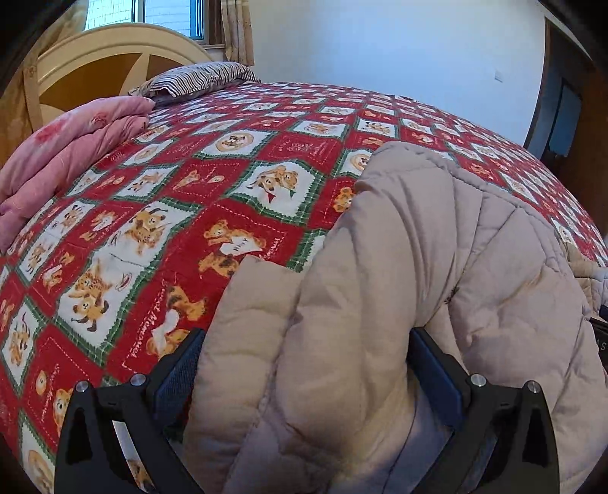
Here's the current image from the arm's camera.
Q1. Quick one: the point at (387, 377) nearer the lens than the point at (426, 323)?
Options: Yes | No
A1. Yes

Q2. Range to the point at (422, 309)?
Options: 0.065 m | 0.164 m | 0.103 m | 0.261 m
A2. 0.103 m

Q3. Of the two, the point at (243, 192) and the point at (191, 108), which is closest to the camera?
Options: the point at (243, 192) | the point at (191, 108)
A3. the point at (243, 192)

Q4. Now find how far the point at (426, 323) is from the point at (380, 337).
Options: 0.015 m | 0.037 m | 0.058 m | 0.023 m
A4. 0.037 m

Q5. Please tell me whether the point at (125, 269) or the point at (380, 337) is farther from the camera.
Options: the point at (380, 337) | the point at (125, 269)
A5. the point at (125, 269)

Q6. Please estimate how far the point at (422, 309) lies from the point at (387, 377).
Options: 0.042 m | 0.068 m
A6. 0.042 m

